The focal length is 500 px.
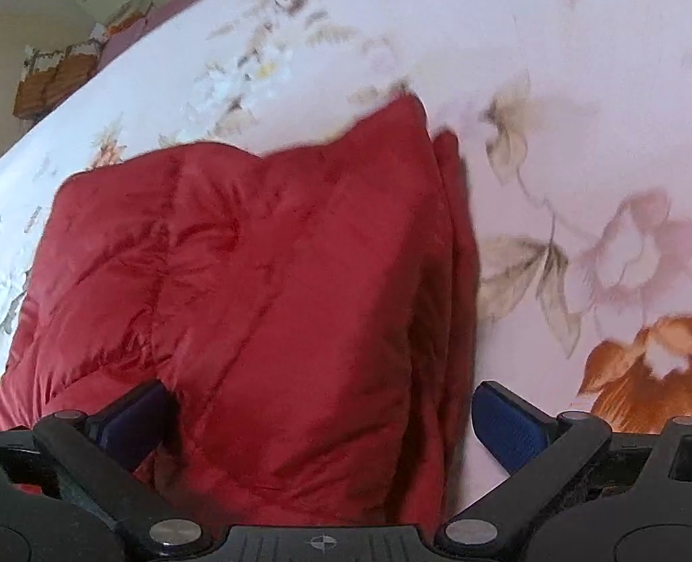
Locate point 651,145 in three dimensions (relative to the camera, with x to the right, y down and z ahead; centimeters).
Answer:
(12.5, -5.4, 17.3)

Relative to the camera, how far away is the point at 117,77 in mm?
570

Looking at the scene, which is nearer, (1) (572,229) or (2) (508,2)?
(1) (572,229)

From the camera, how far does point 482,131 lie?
0.734ft

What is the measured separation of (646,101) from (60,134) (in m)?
0.664

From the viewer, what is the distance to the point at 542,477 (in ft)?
0.237

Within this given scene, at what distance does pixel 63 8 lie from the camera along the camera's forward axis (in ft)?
6.365

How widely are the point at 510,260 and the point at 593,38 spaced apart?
0.137 meters

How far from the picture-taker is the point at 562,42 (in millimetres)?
225

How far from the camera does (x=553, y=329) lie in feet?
0.534

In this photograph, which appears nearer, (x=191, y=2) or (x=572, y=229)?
(x=572, y=229)

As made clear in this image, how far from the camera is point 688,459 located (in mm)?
73

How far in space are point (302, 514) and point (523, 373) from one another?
0.088 m

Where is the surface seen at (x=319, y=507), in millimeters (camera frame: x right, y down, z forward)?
(-6, 55, 114)

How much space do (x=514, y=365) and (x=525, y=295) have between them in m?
0.026

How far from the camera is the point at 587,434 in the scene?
0.083 meters

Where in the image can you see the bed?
(661, 1)
